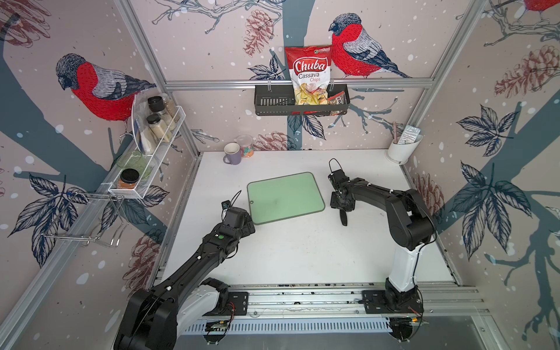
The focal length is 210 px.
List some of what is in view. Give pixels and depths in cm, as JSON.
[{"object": "green cutting board", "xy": [284, 197], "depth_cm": 101.9}, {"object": "blister pack in cup", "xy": [410, 133], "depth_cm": 107.4}, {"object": "small dark snack packet", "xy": [339, 99], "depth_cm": 87.0}, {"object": "purple ceramic mug", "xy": [232, 150], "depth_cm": 113.6}, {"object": "clear jar of colourful candies", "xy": [245, 143], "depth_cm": 115.1}, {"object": "aluminium base rail", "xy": [441, 299], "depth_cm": 76.7}]
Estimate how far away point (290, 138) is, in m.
1.228
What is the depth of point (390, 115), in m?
1.121
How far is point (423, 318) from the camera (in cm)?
69.4
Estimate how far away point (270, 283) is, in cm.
81.6
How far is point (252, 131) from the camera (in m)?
1.192
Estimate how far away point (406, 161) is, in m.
1.148
